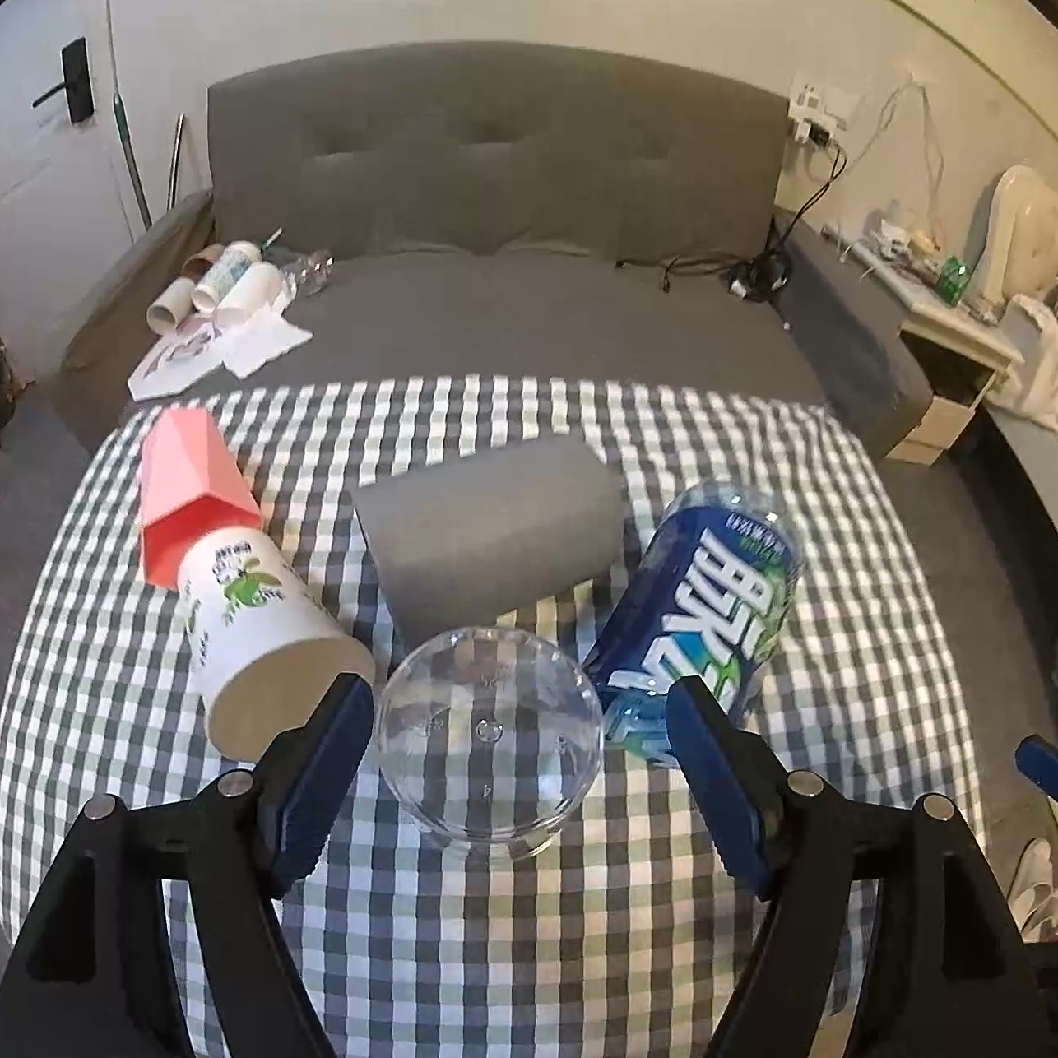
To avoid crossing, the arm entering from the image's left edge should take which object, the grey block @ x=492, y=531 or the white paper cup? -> The white paper cup.
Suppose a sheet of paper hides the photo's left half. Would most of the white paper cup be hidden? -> Yes.
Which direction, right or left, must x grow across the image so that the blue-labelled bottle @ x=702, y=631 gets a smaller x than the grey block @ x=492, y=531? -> Left.
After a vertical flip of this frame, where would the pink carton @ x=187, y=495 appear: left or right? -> Left.
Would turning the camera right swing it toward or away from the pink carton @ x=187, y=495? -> Away from.
